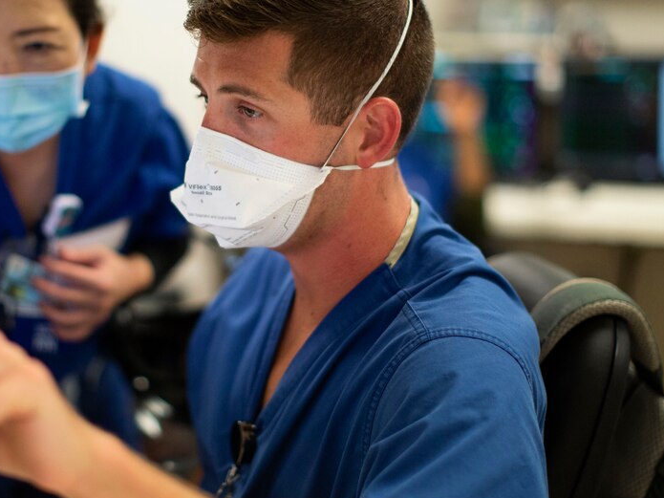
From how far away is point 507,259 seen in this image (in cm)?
126

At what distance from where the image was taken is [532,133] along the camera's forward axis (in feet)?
11.0

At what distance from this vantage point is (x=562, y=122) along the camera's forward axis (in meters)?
3.23

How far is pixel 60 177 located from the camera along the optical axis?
5.03 feet

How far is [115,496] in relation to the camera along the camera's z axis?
67cm

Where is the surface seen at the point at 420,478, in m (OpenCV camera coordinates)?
(0.07, 0.19, 0.83)

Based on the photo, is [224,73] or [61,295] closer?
[224,73]

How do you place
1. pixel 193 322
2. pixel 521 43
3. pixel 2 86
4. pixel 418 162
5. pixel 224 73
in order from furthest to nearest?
1. pixel 521 43
2. pixel 418 162
3. pixel 193 322
4. pixel 2 86
5. pixel 224 73

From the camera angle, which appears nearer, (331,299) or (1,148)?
(331,299)

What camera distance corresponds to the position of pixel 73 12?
1.44 metres

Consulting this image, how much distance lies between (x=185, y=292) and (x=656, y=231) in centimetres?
131

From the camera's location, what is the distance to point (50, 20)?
1.38 meters

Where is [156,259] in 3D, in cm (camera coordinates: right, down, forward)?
(-31, 2, 167)

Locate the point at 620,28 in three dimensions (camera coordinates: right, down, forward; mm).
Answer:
(1788, -1373, 6097)

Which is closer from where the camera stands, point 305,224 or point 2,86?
point 305,224

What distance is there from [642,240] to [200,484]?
180 centimetres

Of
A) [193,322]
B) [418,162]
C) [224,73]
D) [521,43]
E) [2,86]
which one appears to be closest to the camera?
[224,73]

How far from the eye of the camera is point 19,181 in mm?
1548

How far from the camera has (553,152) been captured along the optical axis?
135 inches

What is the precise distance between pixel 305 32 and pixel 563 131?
2385mm

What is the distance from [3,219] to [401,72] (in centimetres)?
77

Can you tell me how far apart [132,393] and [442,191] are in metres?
1.02

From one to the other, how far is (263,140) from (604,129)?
7.79 feet
